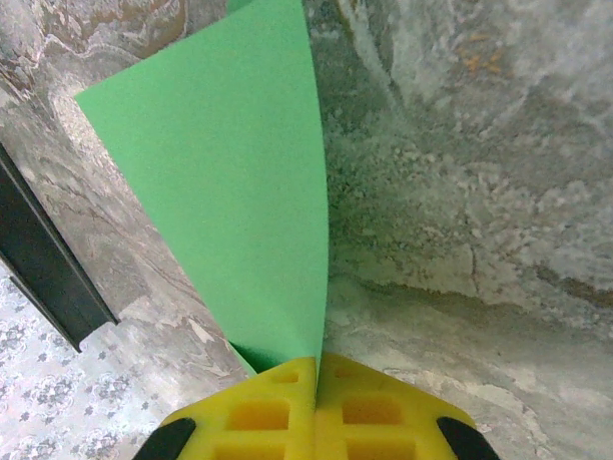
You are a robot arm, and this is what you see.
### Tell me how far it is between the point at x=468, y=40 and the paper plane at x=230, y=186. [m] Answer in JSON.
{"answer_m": 0.062}

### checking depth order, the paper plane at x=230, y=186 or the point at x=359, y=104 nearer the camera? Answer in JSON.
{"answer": "point at x=359, y=104"}

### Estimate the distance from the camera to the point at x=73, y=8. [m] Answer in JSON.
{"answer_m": 0.110}

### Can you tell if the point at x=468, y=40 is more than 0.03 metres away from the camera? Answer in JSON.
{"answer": true}

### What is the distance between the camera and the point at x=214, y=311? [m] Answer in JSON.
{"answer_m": 0.155}

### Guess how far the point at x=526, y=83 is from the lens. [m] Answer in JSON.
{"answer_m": 0.049}

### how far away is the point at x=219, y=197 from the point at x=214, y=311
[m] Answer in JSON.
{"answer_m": 0.067}

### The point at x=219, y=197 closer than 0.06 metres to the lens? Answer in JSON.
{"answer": false}

